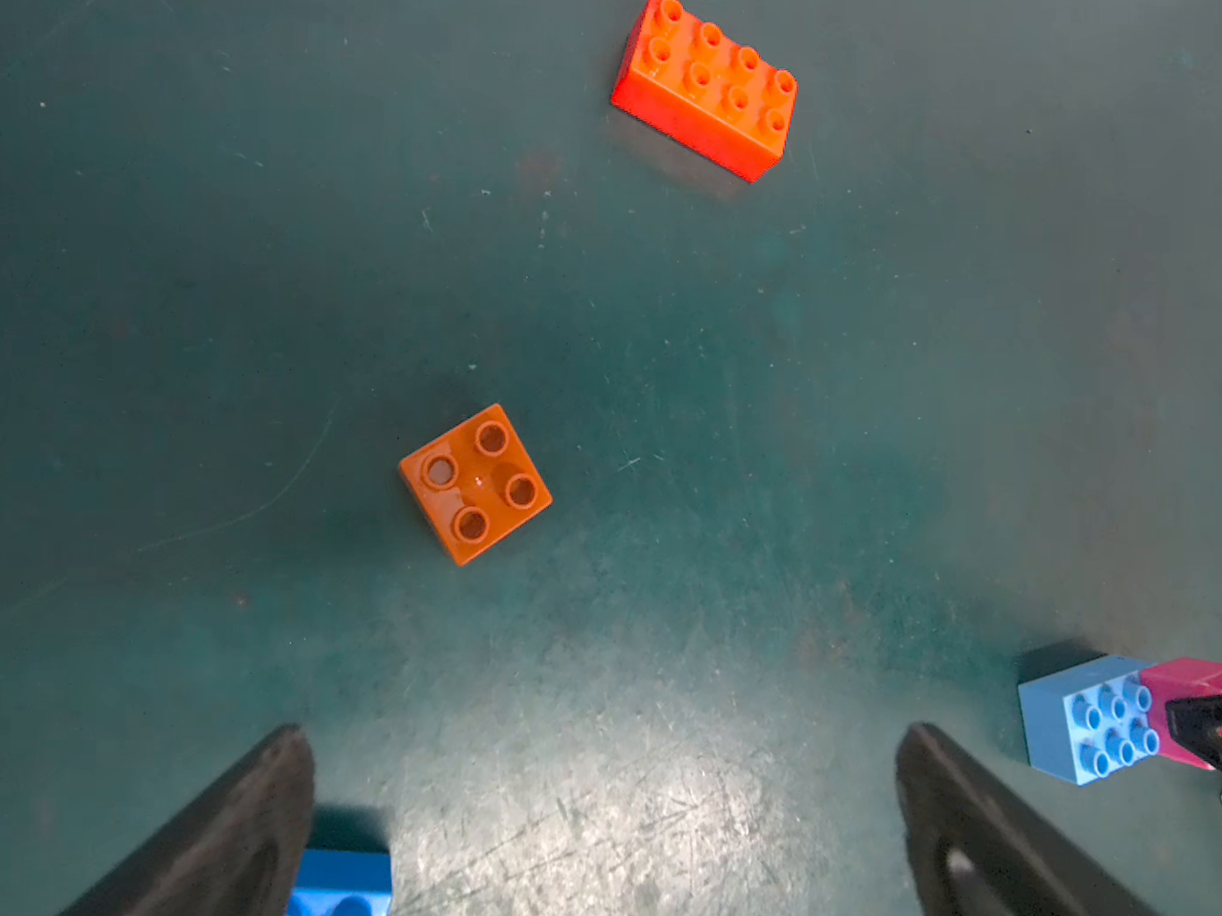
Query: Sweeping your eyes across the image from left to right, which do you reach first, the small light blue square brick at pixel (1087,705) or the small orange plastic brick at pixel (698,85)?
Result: the small orange plastic brick
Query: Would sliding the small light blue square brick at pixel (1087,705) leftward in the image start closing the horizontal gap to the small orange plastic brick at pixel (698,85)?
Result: yes
